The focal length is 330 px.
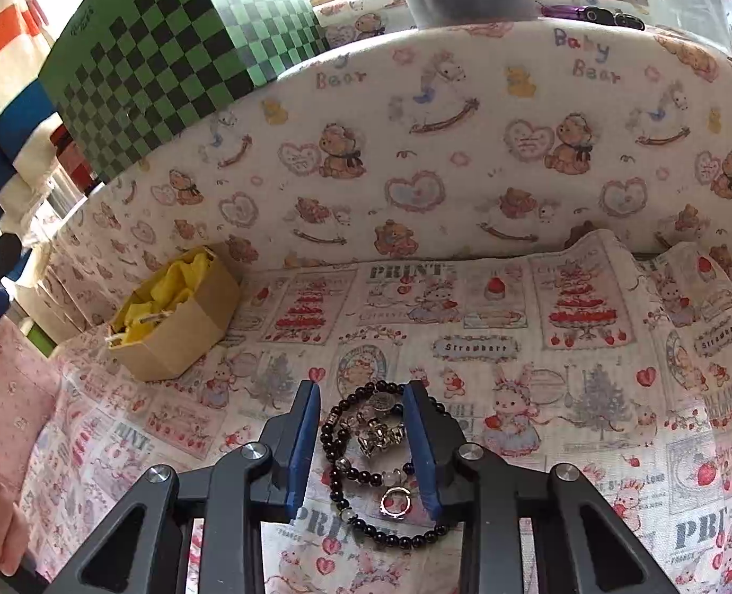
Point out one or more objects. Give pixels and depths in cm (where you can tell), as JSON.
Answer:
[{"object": "printed tablecloth", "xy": [573, 372], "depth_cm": 13.1}, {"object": "black beaded bracelet", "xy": [363, 477]}]

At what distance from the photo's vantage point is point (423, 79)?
0.134 meters

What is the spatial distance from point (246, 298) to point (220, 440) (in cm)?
12.6

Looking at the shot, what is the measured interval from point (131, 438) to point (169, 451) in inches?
1.83

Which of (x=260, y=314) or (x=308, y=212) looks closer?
(x=308, y=212)

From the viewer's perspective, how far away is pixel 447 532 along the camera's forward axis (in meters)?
0.101

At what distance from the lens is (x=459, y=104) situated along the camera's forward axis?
0.139 m

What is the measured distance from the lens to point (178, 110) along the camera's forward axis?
0.142m

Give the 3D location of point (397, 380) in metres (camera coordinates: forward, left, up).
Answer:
(0.162, -0.016, -0.042)

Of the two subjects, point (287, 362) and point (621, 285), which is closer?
point (621, 285)

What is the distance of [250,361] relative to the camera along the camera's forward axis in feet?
0.656

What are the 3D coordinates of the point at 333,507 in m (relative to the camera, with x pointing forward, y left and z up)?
(0.123, 0.014, -0.094)

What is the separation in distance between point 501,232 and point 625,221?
0.289ft

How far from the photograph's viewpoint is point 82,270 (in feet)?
1.181

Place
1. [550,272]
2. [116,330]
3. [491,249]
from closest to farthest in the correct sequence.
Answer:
[550,272], [491,249], [116,330]

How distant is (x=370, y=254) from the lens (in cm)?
23.5

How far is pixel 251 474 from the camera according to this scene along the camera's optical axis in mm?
68

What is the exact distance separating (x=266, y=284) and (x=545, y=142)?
22.7 cm
